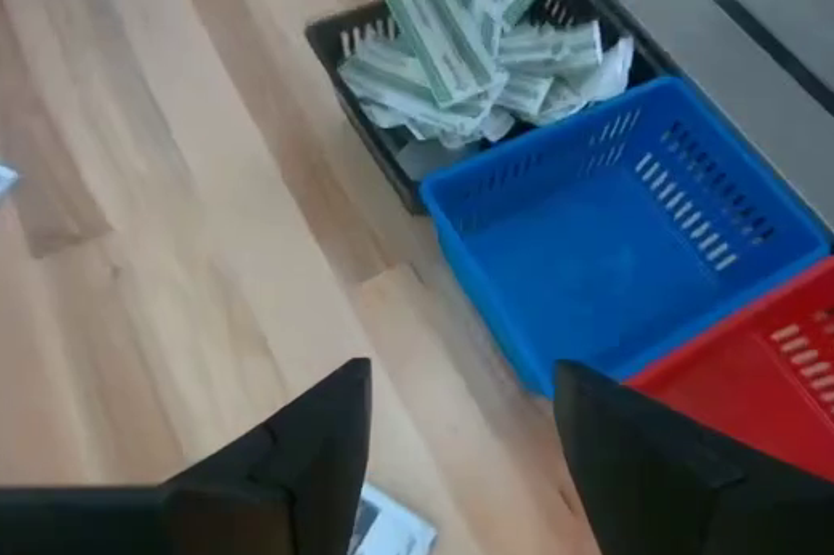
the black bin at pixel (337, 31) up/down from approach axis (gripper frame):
up by 8.6cm
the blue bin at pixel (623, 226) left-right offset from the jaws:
right by 10.5cm
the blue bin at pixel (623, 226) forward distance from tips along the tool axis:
18.7cm
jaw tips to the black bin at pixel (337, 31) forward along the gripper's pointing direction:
20.1cm
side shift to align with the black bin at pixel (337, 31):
left by 5.1cm
